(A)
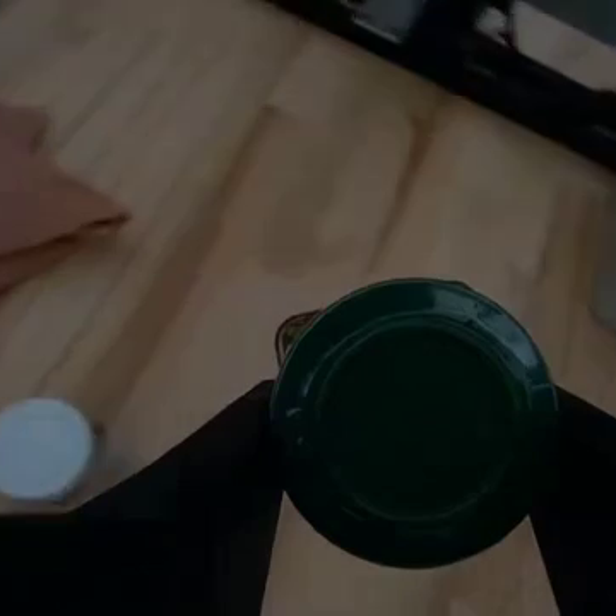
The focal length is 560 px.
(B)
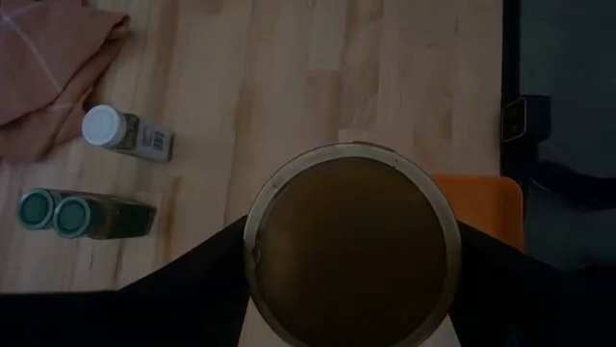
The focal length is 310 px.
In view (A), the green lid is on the right.
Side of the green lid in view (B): left.
